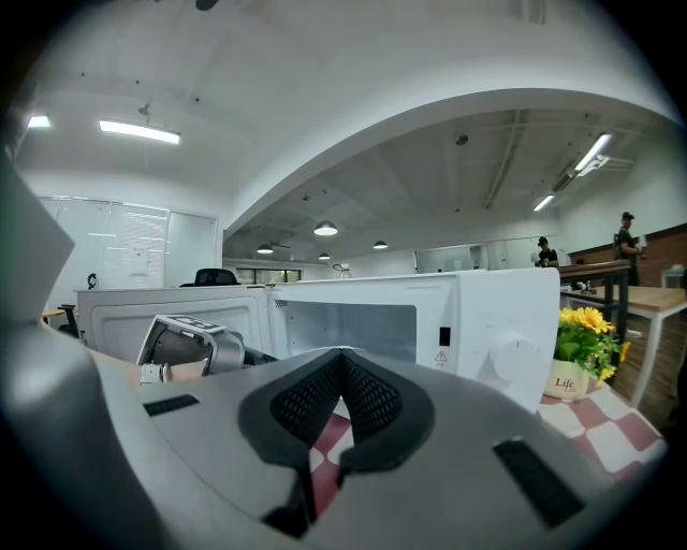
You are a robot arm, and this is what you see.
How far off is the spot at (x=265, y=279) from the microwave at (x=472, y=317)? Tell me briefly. roughly 6.70 m
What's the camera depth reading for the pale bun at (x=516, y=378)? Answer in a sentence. I can't tell, because I don't see any pale bun.
